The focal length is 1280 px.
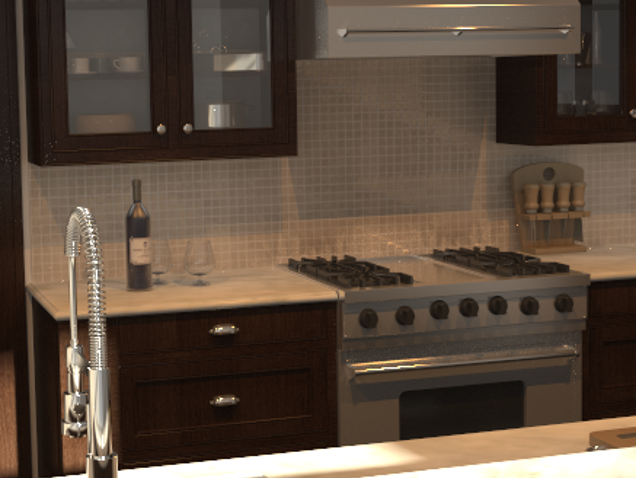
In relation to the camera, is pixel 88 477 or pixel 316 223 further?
pixel 316 223

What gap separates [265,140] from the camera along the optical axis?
4.45 meters

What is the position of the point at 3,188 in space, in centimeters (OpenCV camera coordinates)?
(-110, -18, 443)

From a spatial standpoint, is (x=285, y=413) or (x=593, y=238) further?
(x=593, y=238)

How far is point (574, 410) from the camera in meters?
4.63

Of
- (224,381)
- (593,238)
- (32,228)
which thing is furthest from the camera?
(593,238)

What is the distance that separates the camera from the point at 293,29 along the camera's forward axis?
444 cm

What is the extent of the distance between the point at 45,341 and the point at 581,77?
7.21 ft

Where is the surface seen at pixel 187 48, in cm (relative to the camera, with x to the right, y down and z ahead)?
(-44, -64, 431)

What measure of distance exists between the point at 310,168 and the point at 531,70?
0.89 metres

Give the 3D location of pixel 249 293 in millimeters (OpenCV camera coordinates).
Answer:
(-227, 179, 4232)

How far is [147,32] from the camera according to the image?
4.27 metres

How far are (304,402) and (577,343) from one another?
3.30 feet

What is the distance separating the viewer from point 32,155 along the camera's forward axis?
4.34 metres

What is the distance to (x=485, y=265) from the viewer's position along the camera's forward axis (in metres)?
4.75

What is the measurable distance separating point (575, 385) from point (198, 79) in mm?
1692

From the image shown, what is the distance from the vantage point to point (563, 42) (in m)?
4.49

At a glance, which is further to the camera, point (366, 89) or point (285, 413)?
point (366, 89)

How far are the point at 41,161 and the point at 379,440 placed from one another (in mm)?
1463

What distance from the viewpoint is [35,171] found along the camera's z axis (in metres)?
4.47

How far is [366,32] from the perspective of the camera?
4224 millimetres

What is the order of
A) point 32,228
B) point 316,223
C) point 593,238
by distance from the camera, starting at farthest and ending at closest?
point 593,238 → point 316,223 → point 32,228

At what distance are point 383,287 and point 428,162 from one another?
35.3 inches
